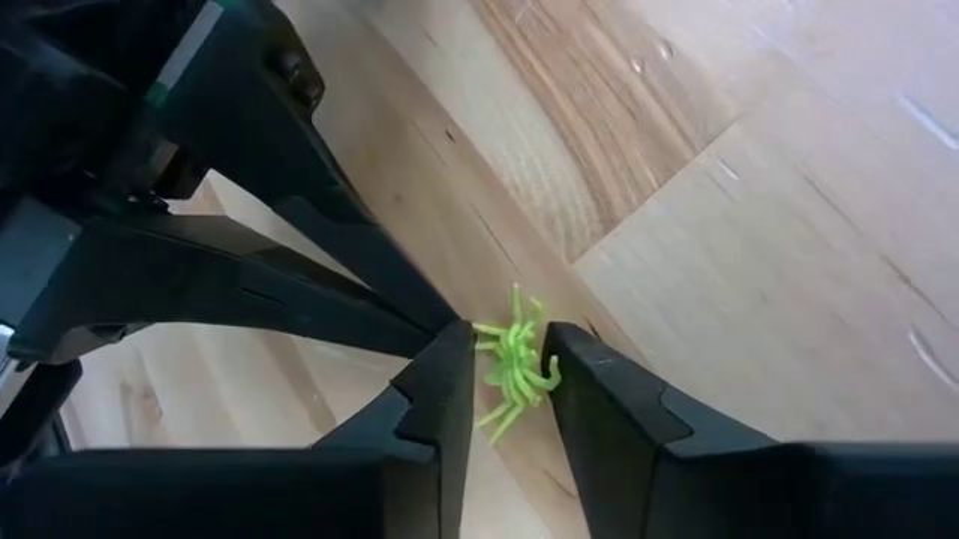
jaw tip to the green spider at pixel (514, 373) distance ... 5 mm
